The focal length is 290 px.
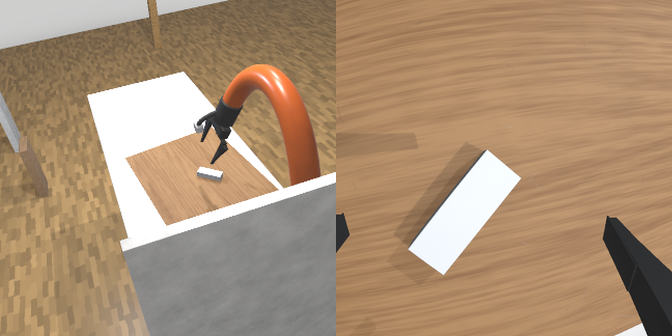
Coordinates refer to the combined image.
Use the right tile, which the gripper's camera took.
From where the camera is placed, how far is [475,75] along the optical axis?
208 mm

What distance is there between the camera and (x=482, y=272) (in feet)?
0.692

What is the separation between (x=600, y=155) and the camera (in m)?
0.228

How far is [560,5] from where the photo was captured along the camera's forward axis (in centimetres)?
22.0

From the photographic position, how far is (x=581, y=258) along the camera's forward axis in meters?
0.226

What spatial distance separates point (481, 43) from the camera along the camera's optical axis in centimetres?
20.8

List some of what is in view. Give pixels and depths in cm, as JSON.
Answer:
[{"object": "block", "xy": [464, 212], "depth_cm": 18.8}]

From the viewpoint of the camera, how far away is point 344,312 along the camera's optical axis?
190 mm

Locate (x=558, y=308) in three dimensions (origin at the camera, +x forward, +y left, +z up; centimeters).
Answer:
(22.3, -4.5, -11.8)

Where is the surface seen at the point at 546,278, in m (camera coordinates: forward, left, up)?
(0.221, -0.034, -0.088)

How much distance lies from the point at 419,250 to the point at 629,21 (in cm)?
26.2

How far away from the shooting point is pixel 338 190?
0.190 metres

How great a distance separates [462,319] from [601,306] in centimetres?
12.3

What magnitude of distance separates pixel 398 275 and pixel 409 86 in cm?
13.9
